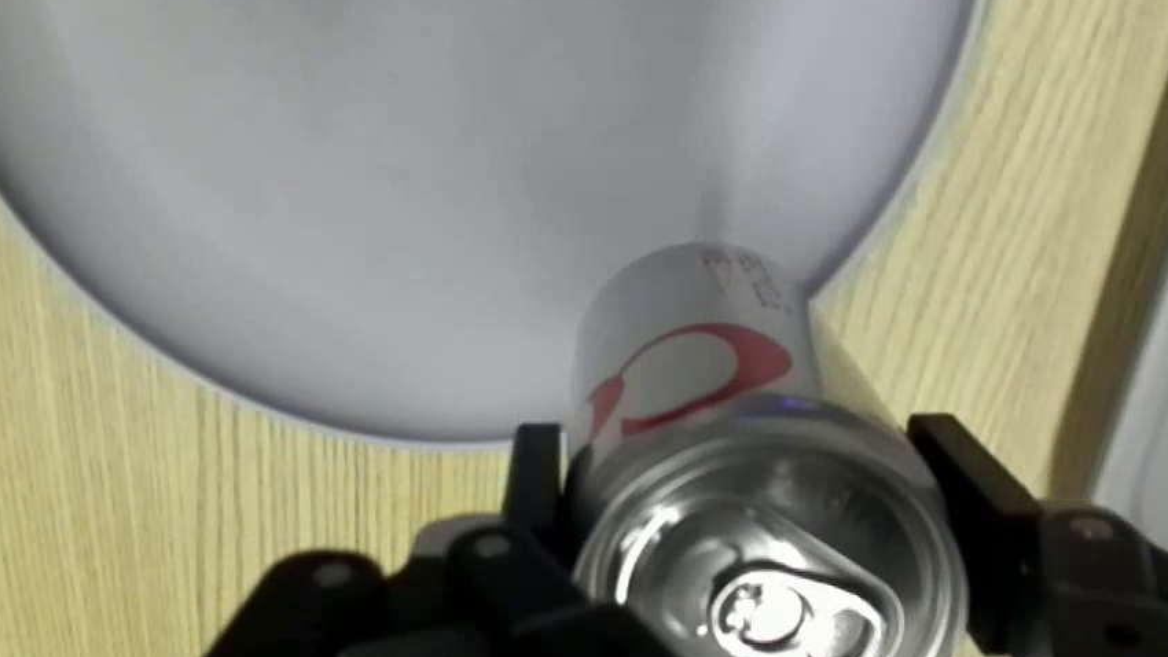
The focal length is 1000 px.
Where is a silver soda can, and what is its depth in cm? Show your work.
Location: (757, 510)
Edges: (570, 478), (921, 462)
Size in the image = √((921 − 570)² + (478 − 462)²) = 351 px
Actual size ≈ 4.9 cm
Distance from the camera = focal length × actual size ÷ size in the image = 1000 × 4.9 ÷ 351 = 14.0 cm
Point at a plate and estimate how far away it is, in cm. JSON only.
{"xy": [349, 107], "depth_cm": 26.5}
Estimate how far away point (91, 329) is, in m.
0.301
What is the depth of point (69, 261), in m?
0.277
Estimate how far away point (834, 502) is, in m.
0.135
